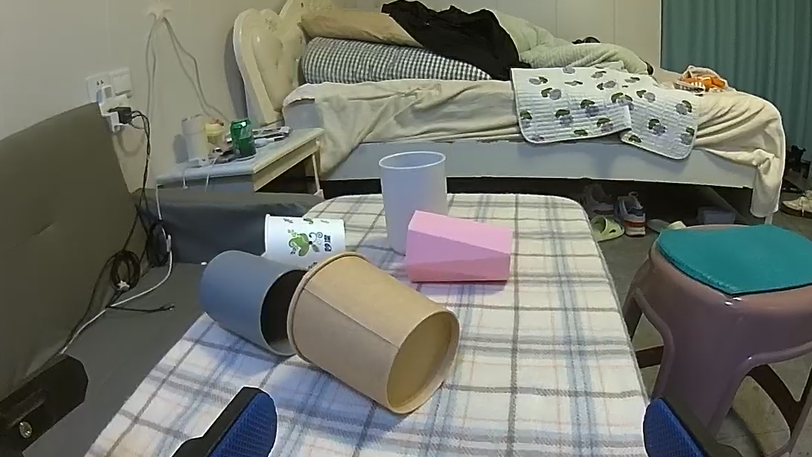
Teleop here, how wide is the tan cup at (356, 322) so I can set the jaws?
0.072 m.
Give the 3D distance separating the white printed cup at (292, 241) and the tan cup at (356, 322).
0.194 m.
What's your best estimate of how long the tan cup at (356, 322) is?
0.117 m.
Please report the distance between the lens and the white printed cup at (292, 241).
0.409 m.
